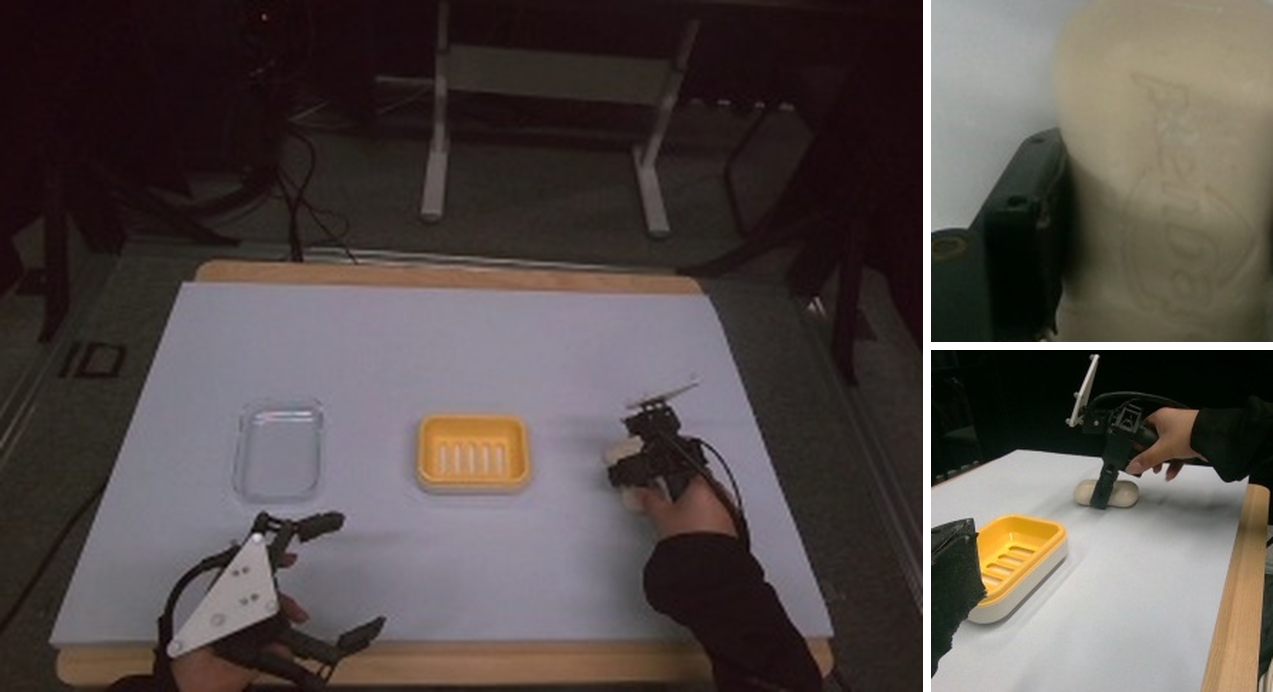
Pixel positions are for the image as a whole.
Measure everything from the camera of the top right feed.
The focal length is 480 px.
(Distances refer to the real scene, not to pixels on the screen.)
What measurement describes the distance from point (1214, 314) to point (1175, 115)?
0.032 metres

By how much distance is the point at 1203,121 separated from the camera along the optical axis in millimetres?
70

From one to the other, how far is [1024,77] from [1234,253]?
0.215ft

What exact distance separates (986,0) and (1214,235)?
3.10 inches

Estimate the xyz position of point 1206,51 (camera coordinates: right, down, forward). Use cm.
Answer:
(1.5, -1.8, 6.9)

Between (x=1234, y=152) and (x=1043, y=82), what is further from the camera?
(x=1043, y=82)

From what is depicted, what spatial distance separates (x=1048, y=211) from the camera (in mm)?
69

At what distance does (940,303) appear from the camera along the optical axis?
2.20 inches

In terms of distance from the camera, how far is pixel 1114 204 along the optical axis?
0.074m

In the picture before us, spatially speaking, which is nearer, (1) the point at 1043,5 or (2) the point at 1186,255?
(2) the point at 1186,255

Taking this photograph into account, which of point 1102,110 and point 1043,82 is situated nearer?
point 1102,110

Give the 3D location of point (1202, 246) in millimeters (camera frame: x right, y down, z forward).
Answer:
(16, 12, 74)

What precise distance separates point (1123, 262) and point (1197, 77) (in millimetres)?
31

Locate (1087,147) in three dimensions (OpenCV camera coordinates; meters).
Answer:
(-0.002, -0.004, 0.075)

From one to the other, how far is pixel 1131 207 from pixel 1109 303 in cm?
1.6

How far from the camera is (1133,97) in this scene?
71 mm

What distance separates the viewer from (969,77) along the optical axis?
11.4 cm

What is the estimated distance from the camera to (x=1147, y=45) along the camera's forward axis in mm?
70

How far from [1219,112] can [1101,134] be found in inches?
0.72

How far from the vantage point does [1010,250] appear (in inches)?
2.66

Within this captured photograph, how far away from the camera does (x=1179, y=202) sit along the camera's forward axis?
73 mm
